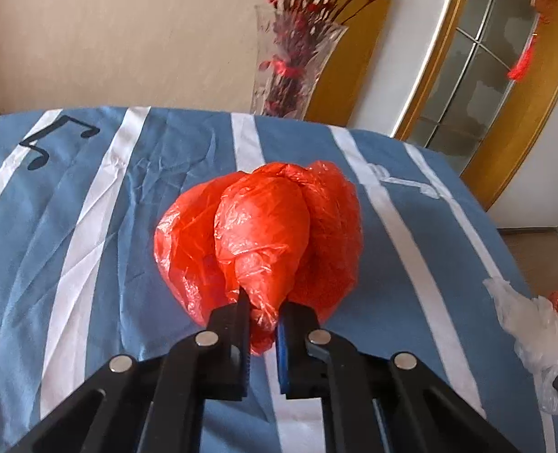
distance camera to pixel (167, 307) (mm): 153
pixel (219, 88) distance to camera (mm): 666
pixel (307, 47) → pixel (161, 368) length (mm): 400
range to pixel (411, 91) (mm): 752
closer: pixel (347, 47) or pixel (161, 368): pixel (161, 368)
